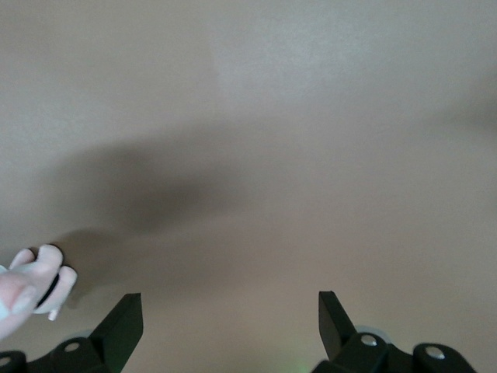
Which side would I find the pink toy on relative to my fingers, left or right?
left
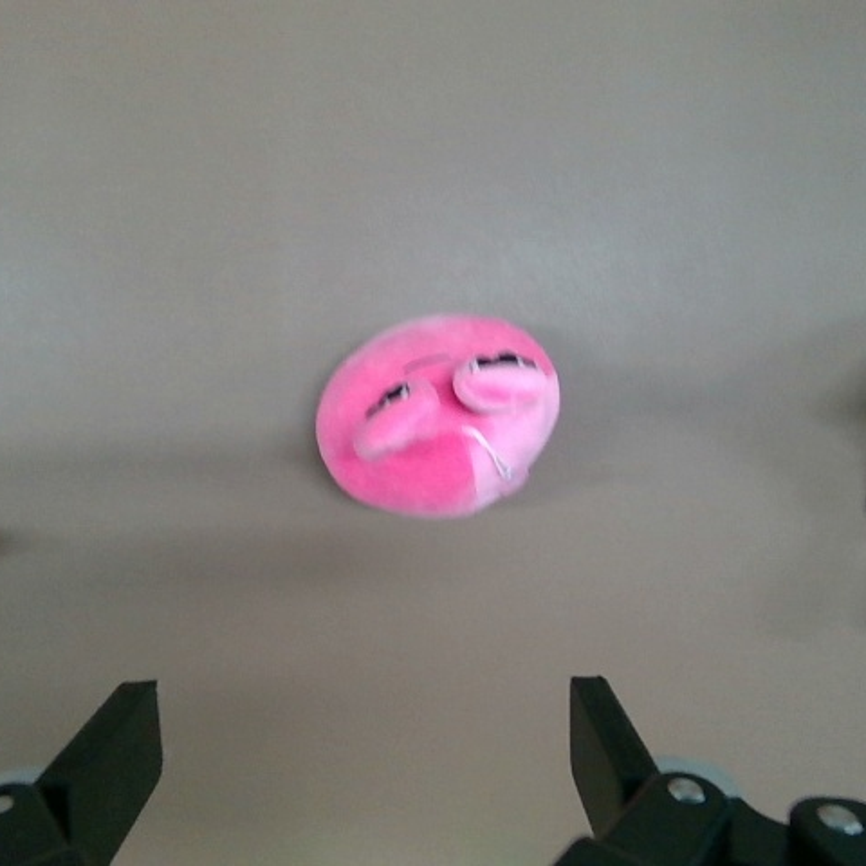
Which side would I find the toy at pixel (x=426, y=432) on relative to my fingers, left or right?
right
